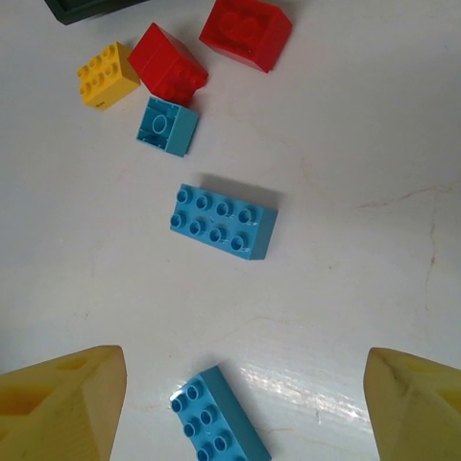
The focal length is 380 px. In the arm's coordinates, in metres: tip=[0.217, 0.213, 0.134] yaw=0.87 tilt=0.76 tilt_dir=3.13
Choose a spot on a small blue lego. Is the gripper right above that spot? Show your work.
Small blue lego: at (166, 126)
Where the gripper would land: (364, 313)
Offset right in the image ≈ -0.121 m
Offset up in the image ≈ 0.117 m
Image right, in the arm's axes = (cos(yaw), sin(yaw)) = (cos(0.87), sin(0.87)) = (0.645, 0.764)
Image up, in the arm's axes = (-sin(yaw), cos(yaw)) = (-0.764, 0.645)
Move = offset right * image right + offset up * image up = -0.121 * (0.645, 0.764) + 0.117 * (-0.764, 0.645) = (-0.167, -0.017) m
Target = tip + move = (0.217, 0.213) + (-0.167, -0.017) = (0.050, 0.196) m
Length of the move = sqrt((-0.167)^2 + (-0.017)^2) = 0.168 m
Lined up (within 0.02 m)? 0.168 >= 0.02, so no
